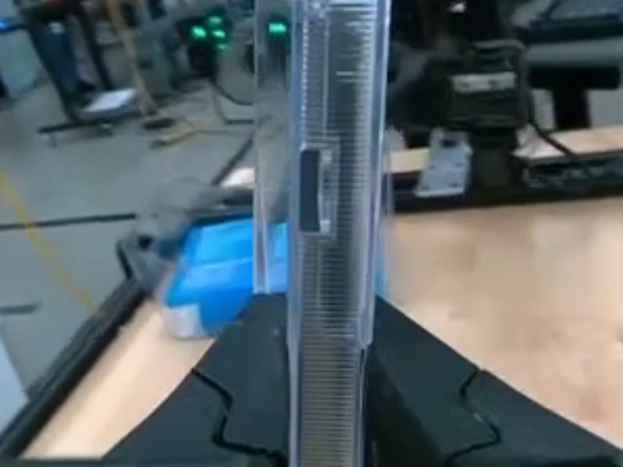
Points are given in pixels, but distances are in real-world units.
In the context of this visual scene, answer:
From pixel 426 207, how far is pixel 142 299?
337 mm

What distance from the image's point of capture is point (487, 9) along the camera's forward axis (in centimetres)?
60.5

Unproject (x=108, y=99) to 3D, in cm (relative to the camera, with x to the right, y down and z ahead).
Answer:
(-156.4, -102.7, 505.5)

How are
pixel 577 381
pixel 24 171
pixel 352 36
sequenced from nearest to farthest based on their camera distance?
pixel 352 36
pixel 577 381
pixel 24 171

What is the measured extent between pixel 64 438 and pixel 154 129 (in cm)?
422.7

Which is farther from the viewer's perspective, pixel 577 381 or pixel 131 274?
pixel 131 274

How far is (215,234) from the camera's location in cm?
74.8

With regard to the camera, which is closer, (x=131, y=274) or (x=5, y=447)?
(x=5, y=447)

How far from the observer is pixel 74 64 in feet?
16.224

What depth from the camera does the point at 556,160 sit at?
0.785 meters

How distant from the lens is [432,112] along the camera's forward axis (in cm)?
53.7

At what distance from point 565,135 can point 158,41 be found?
14.731 ft

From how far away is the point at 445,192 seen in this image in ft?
2.550

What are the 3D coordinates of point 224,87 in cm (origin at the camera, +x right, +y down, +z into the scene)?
(-61.5, -102.1, 466.3)

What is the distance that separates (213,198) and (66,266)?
2.348 m

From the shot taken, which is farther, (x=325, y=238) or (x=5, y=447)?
(x=5, y=447)

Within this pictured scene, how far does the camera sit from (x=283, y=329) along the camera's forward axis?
3.52 inches

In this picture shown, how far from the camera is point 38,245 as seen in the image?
3296mm

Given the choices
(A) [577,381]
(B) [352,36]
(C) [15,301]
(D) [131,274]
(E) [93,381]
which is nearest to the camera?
(B) [352,36]

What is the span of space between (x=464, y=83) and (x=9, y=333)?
2.491 metres

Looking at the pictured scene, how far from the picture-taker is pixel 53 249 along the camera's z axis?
3207 mm

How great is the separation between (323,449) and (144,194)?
3.627 meters

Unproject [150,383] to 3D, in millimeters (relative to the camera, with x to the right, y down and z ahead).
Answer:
(-147, 136, 616)
